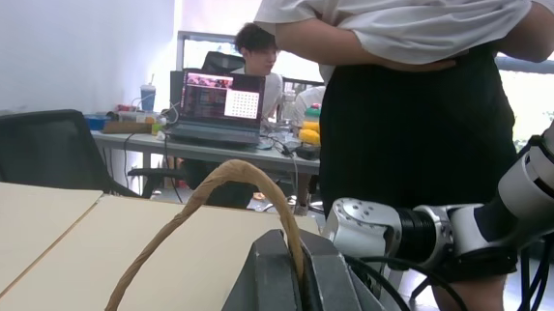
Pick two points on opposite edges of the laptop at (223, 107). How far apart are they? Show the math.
Actual size: about 26.9 cm
Opposite edges: (181, 104), (261, 111)
Size in the image = sqrt((261 - 181)^2 + (111 - 104)^2) = 80 px
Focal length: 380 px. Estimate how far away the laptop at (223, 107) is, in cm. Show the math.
Depth = focal length * actual size / size in the image = 380 * 26.9 / 80 = 127.8 cm
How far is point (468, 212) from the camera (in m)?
0.377
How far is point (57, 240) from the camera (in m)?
0.574
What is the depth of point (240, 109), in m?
1.242
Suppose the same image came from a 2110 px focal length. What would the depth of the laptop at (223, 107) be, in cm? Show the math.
Depth = focal length * actual size / size in the image = 2110 * 26.9 / 80 = 709.5 cm
